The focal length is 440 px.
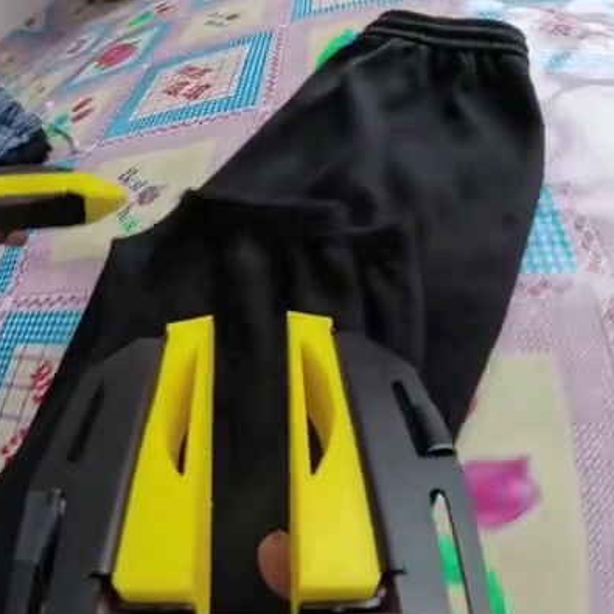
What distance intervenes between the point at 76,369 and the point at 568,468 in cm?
35.7

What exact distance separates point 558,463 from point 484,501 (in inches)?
1.96

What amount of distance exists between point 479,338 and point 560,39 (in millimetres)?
450

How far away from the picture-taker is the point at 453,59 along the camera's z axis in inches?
14.96

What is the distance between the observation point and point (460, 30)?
38.3 centimetres

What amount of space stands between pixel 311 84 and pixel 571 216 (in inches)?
11.11

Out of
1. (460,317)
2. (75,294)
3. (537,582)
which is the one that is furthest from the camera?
(75,294)

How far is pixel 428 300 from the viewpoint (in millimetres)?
280

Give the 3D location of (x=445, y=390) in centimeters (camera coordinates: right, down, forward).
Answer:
(8.3, 4.8, 25.1)

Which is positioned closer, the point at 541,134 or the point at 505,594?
the point at 505,594

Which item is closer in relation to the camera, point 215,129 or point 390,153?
point 390,153

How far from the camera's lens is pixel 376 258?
0.30 metres

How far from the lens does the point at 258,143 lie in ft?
1.38

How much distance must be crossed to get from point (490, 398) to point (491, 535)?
0.08 m

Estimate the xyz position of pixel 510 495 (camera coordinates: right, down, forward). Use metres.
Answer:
(0.117, 0.103, 0.220)

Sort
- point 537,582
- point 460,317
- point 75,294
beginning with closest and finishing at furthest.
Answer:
point 537,582 → point 460,317 → point 75,294

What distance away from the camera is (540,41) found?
17.77 inches

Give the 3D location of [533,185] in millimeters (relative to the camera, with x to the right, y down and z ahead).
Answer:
(177, -94, 312)

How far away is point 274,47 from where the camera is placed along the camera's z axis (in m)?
0.59

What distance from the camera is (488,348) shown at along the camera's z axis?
260 millimetres

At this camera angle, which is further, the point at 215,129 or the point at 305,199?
the point at 215,129

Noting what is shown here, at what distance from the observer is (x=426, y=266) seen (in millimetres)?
294

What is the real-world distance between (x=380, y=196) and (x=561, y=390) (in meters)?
0.19
